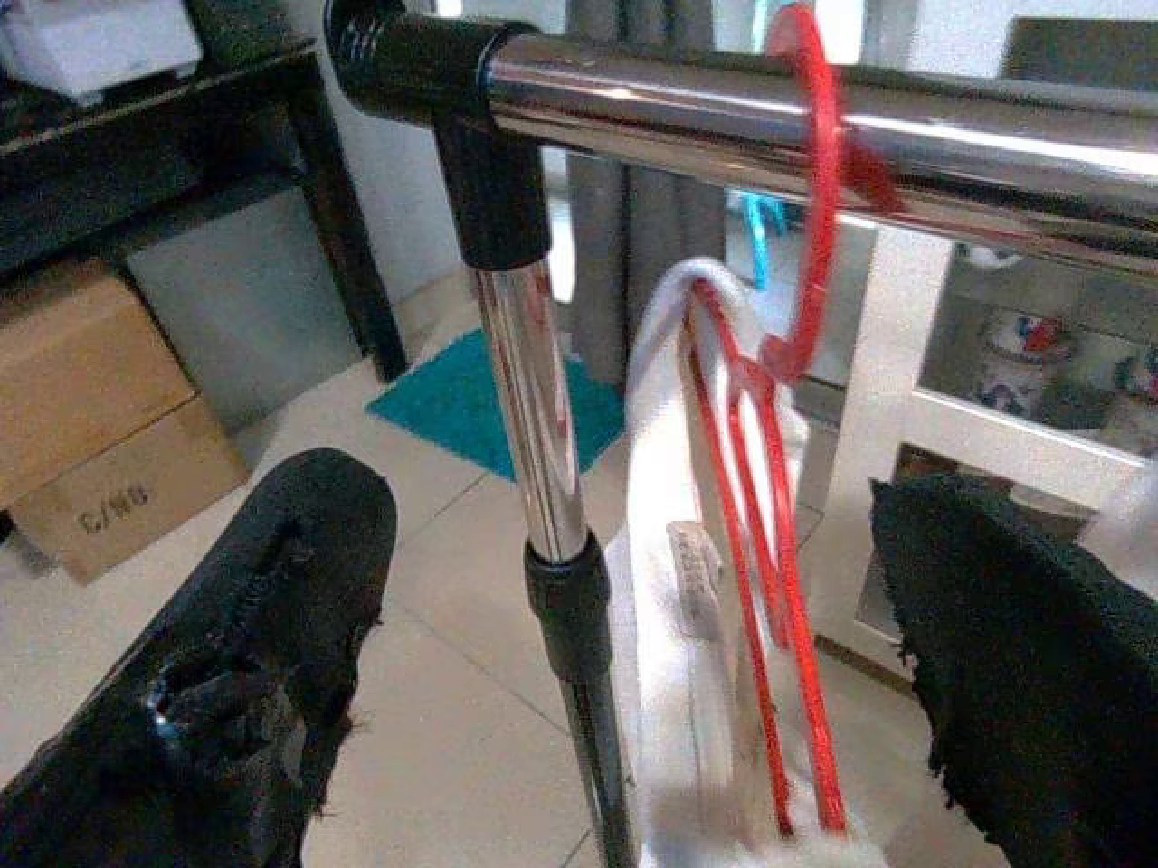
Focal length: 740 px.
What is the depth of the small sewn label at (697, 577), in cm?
24.3
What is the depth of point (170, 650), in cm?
6.2
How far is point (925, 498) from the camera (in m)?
0.09
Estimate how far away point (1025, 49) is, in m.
0.49
